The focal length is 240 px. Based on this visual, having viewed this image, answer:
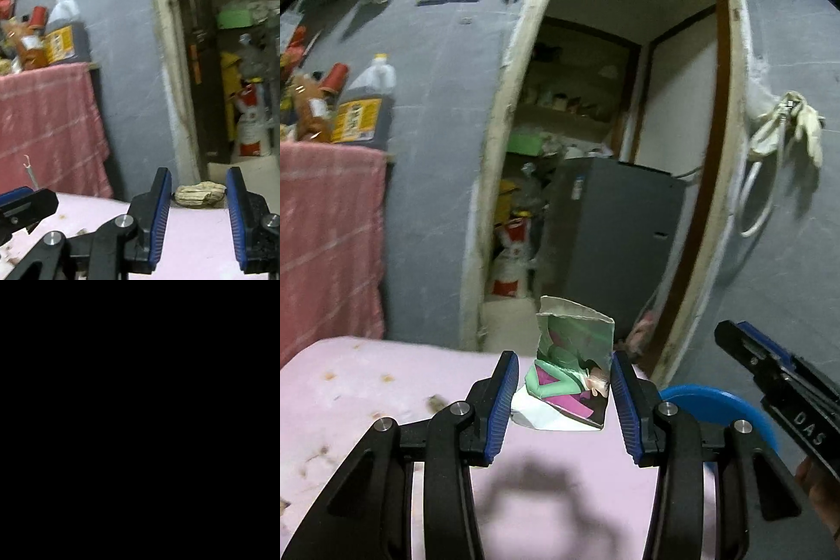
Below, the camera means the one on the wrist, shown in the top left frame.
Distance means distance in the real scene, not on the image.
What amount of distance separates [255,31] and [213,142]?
2.579 ft

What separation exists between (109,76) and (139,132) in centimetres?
19.8

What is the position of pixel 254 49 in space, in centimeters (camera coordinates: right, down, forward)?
(73.6, -59.6, 135.2)

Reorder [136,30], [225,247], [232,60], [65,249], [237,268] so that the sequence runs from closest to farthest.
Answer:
[65,249] < [237,268] < [225,247] < [136,30] < [232,60]

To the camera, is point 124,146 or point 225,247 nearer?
point 225,247

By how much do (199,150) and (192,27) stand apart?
35.82 inches

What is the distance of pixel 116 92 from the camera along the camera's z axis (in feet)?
2.387

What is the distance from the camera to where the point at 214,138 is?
4.846ft

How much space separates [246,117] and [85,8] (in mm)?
1188

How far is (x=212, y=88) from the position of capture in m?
1.374

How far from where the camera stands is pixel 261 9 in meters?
1.413

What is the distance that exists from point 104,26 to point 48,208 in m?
0.649

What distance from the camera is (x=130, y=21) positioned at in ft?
2.073

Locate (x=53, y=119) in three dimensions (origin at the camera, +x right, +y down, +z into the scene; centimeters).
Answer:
(-21.2, -4.5, 55.1)

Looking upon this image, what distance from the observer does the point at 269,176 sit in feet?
3.913

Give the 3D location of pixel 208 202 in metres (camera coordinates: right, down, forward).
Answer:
(0.035, 0.033, 0.118)

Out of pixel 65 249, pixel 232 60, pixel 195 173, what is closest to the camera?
pixel 65 249

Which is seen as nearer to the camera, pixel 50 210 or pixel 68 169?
pixel 50 210

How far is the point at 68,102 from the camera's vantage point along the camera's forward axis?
594mm

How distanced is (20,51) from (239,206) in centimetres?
75.2

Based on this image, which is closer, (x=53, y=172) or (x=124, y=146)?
(x=53, y=172)

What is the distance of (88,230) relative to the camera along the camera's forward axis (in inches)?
13.03

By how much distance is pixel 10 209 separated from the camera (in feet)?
0.429
